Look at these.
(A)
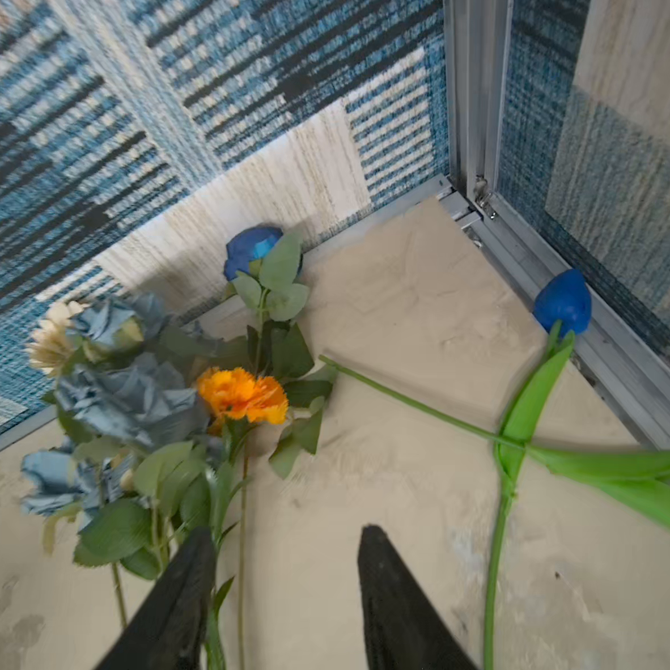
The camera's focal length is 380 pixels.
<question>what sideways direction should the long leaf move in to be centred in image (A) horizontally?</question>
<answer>Left</answer>
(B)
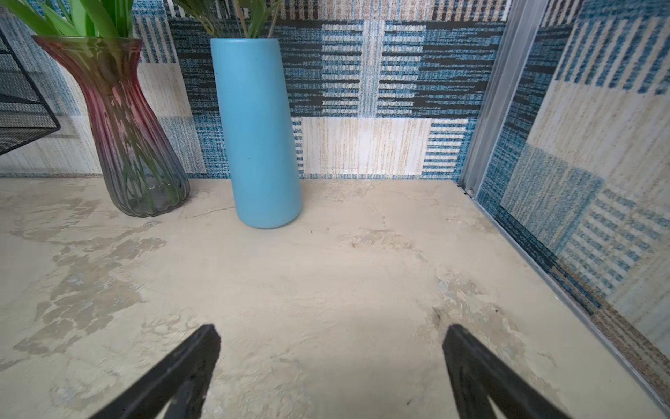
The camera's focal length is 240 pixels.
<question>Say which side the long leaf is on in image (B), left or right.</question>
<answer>Left</answer>
